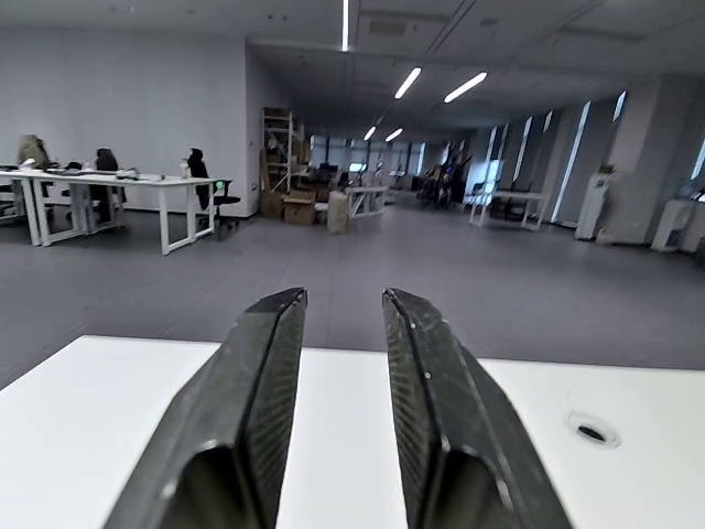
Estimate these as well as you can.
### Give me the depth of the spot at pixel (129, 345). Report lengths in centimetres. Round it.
Depth: 47 centimetres.

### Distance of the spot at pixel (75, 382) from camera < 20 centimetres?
no

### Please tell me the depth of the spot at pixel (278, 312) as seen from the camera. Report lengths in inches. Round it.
Roughly 3 inches.

